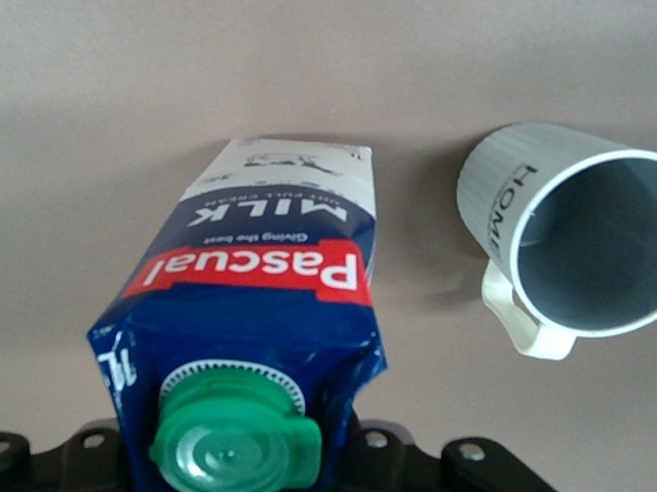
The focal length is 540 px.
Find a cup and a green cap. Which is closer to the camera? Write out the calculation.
Cup: pixel (594, 228), depth ≈ 28.4 cm
Green cap: pixel (235, 443), depth ≈ 10.2 cm
Comparison: 10.2 < 28.4
Closer: green cap
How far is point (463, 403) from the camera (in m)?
0.355
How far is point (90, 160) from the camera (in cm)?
31.1
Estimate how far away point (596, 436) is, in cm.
36.1
